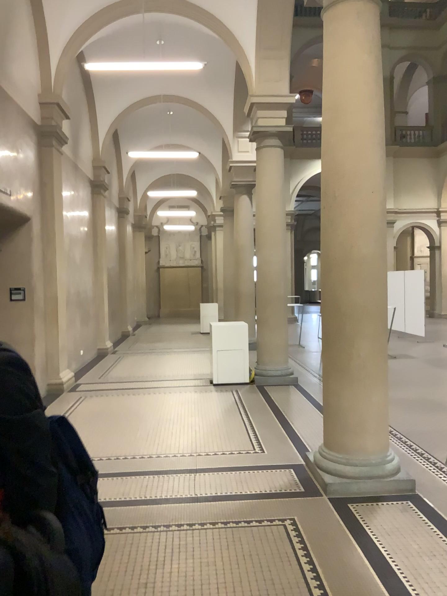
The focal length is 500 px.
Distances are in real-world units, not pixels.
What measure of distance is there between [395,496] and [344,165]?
2.60 meters

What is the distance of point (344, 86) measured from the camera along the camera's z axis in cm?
397

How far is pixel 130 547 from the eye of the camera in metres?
3.14

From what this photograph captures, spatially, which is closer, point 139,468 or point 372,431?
point 372,431

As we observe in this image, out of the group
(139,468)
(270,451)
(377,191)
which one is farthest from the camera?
(270,451)

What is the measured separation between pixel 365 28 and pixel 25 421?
4006 millimetres

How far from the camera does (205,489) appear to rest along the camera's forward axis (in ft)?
13.1

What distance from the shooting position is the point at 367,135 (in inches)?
157

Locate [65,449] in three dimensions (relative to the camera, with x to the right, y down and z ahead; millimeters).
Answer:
(-420, 422, 1331)

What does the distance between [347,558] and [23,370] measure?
251 cm

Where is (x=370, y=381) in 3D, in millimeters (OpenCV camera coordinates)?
(1191, 729, 4020)

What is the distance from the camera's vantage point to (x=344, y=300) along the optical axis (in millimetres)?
4051

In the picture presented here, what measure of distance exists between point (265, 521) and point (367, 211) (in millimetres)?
2448

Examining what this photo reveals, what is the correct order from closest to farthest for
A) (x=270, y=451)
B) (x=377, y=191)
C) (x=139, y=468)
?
(x=377, y=191) < (x=139, y=468) < (x=270, y=451)

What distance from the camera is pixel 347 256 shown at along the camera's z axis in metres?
4.05

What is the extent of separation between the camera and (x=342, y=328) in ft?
13.4

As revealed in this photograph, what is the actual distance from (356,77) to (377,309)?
1.86 metres

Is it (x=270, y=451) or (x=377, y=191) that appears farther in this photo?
(x=270, y=451)

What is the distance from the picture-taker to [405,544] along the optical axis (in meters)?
3.13

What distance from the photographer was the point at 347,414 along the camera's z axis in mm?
4066

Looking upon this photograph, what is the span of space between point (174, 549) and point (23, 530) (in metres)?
2.50

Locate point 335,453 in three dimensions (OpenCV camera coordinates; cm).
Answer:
(93, 133, 409)

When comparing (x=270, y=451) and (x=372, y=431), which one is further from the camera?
(x=270, y=451)
